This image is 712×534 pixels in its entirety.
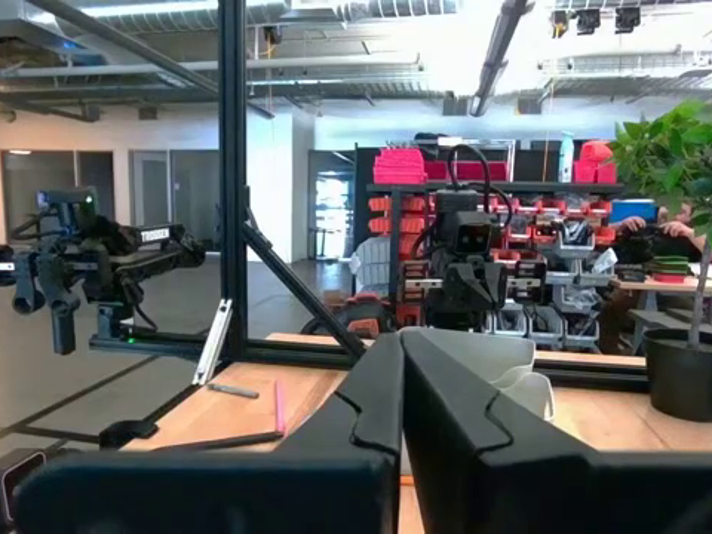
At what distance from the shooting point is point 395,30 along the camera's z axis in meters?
4.212

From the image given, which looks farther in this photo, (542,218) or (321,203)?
(321,203)

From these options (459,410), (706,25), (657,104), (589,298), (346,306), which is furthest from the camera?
(657,104)

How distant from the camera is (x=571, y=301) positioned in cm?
225.0

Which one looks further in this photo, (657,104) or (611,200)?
(657,104)

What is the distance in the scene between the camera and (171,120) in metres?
5.321

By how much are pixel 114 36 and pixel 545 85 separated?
3.974 m

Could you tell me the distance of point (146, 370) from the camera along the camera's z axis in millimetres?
3048

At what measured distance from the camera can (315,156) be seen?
5367 mm

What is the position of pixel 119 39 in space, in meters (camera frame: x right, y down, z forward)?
(-1.902, -1.828, 3.817)

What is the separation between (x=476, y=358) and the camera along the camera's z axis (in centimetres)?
70.6

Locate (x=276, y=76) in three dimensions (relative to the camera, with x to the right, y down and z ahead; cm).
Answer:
(-81.9, -196.1, 493.5)

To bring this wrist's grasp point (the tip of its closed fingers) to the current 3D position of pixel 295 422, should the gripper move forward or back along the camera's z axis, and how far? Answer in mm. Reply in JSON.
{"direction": "forward", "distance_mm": 487}

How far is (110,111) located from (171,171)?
94.3 centimetres

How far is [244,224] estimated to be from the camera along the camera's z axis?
30.55 inches

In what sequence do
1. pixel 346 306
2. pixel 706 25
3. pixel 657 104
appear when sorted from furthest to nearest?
pixel 657 104 > pixel 706 25 > pixel 346 306

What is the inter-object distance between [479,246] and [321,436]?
0.594 m

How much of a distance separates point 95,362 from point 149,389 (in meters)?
0.637

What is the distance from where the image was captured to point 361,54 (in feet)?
15.094

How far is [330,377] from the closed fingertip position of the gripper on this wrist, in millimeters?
663

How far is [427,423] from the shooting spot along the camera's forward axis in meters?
0.078

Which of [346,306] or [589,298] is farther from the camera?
[346,306]

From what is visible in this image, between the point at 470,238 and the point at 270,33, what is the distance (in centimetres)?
466.3

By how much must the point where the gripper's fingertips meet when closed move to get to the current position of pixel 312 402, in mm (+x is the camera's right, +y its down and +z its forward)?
(-69, 166, 545)

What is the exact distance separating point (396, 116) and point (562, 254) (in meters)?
3.465

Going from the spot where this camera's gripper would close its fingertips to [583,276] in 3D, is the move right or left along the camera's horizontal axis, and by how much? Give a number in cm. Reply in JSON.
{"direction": "right", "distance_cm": 102.2}

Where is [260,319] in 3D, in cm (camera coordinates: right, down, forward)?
(-81.9, 45.0, 409.6)
